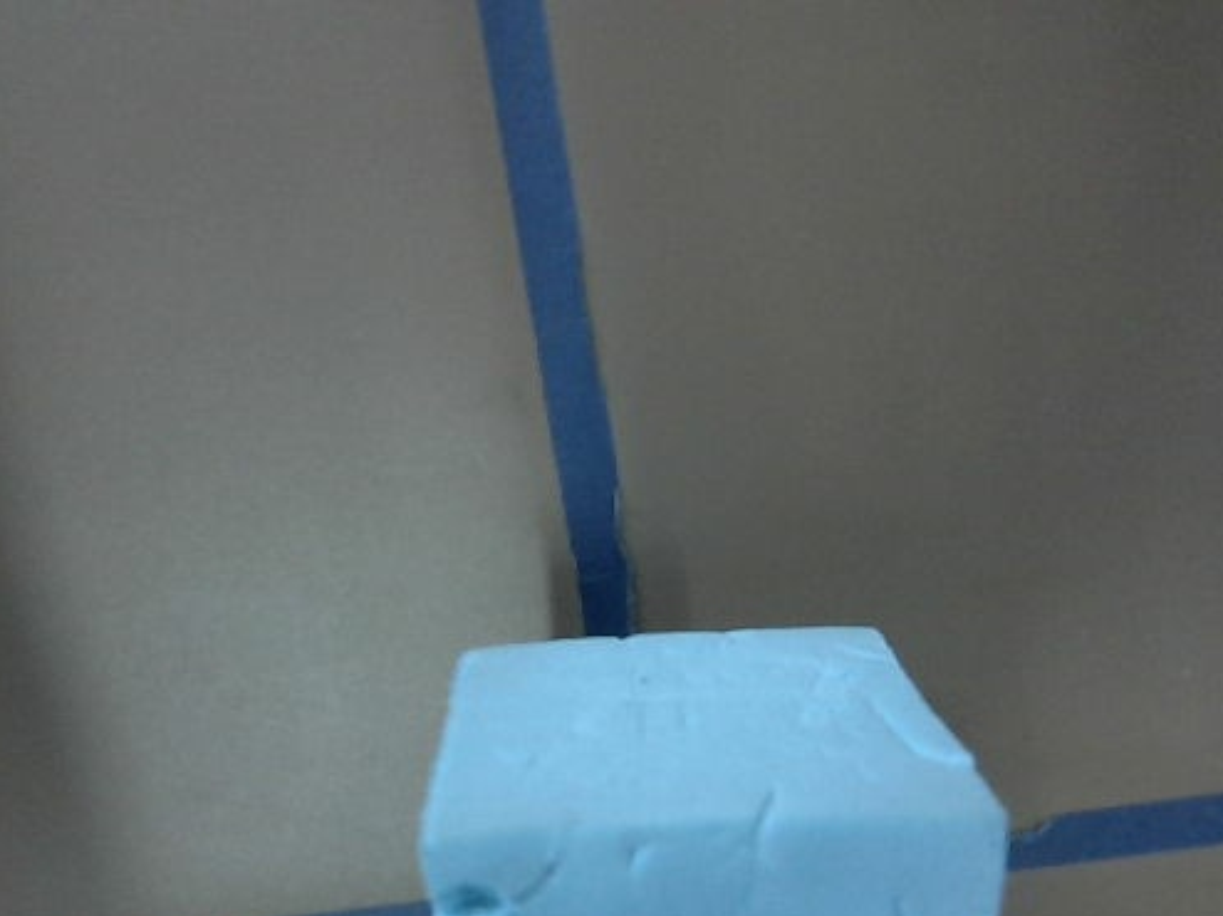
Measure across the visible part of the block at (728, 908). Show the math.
True span ~ 5.9 cm
Opposite edges: (434, 908), (998, 908)
Span in the image = 998 - 434 = 564 px
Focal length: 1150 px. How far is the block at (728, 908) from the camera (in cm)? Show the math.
Distance from the camera = focal length * true span / span in the image = 1150 * 5.9 / 564 = 12.0 cm
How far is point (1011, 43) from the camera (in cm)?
17.5
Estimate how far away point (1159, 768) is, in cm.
20.1
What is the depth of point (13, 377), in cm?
19.3
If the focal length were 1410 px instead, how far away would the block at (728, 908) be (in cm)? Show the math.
Distance from the camera = focal length * true span / span in the image = 1410 * 5.9 / 564 = 14.8 cm
